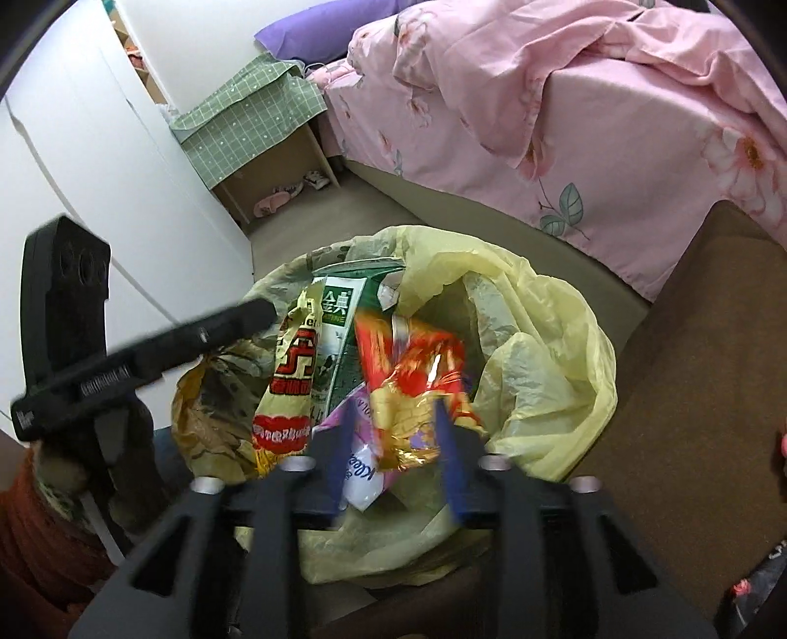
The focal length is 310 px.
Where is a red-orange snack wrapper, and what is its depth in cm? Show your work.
Pixel: (411, 363)
Edge pixels: (369, 392), (461, 376)
Apparent size = sqrt((461 - 369)**2 + (392 - 376)**2) = 93 px
Real size ~ 4.9 cm
Distance from the camera = focal length * real size / apparent size = 310 * 4.9 / 93 = 16.3 cm
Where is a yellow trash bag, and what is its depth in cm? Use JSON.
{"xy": [539, 353], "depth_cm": 12.7}
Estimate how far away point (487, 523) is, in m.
0.06
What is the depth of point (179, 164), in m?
0.89
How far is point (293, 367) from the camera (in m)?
0.16
